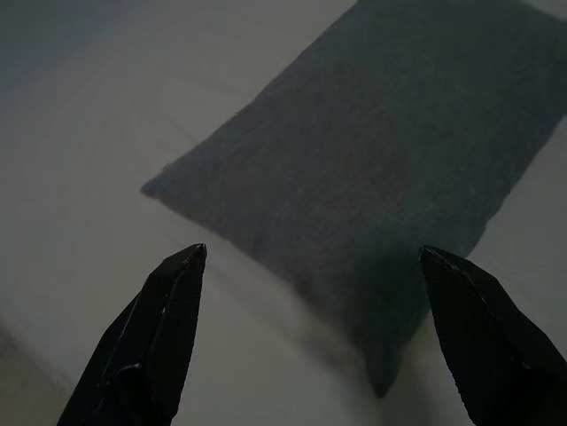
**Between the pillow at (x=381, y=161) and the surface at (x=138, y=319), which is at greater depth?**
the pillow at (x=381, y=161)

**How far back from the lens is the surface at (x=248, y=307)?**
~12.2 inches

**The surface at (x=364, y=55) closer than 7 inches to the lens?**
no

